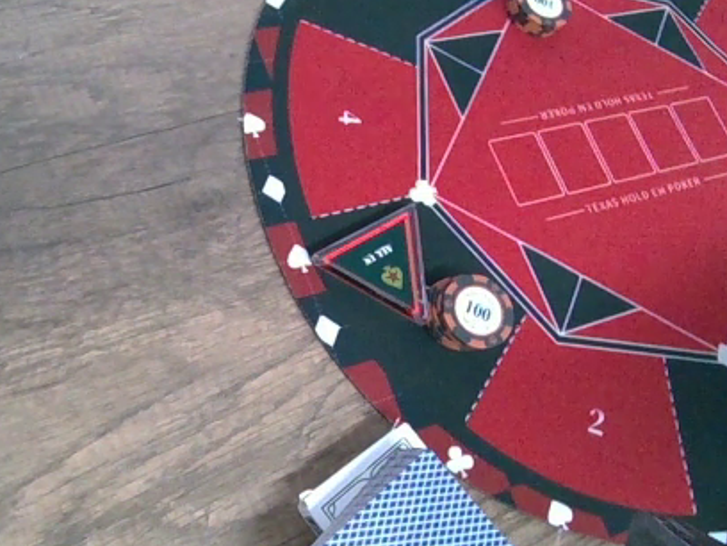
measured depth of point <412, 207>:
40.5cm
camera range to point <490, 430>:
36.9cm
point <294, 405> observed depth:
34.3cm
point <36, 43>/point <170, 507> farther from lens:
point <36, 43>
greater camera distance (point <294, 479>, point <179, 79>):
point <179, 79>
